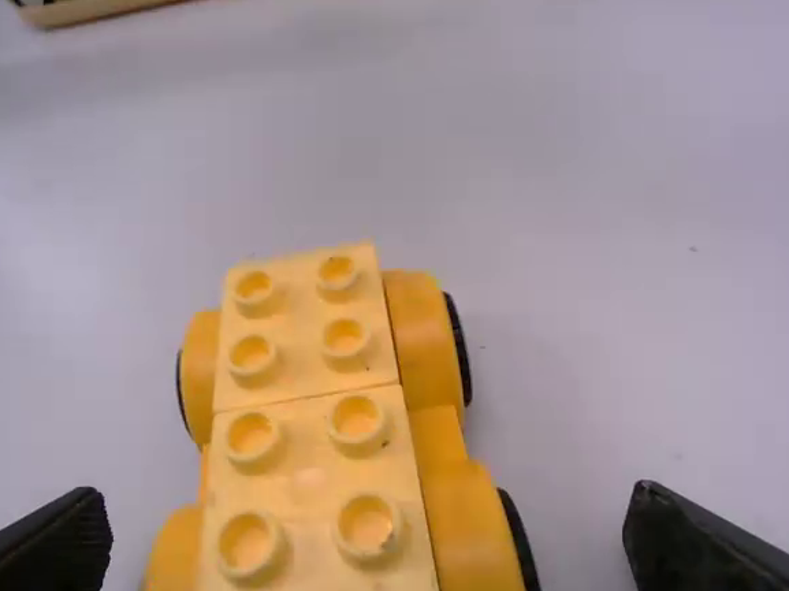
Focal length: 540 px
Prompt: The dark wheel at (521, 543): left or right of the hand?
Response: right

